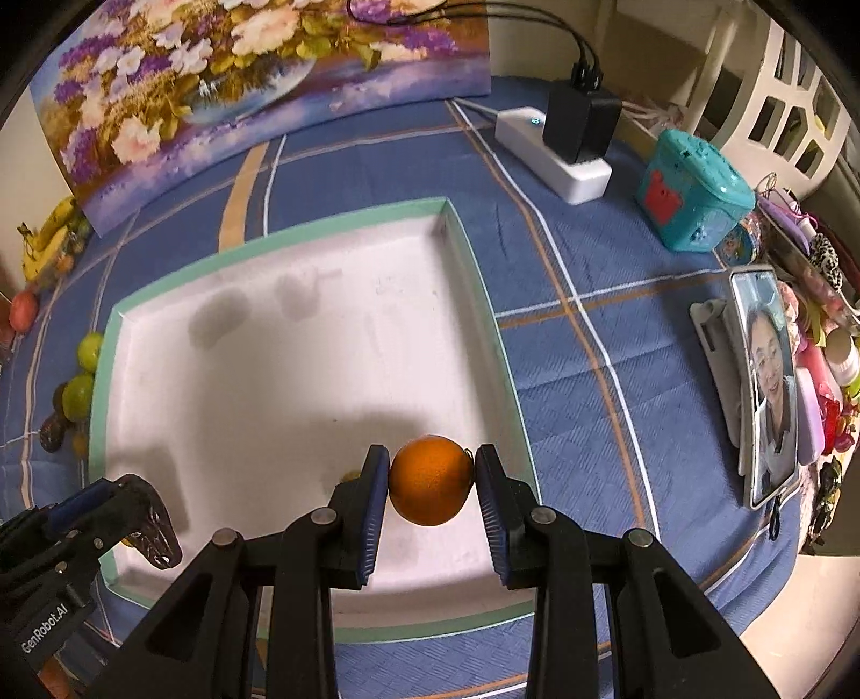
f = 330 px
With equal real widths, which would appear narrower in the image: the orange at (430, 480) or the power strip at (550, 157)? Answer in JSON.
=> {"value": "the power strip"}
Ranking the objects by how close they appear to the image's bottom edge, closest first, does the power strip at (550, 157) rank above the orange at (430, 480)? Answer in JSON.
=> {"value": "no"}
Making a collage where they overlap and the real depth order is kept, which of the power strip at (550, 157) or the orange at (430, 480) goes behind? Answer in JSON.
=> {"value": "the power strip"}
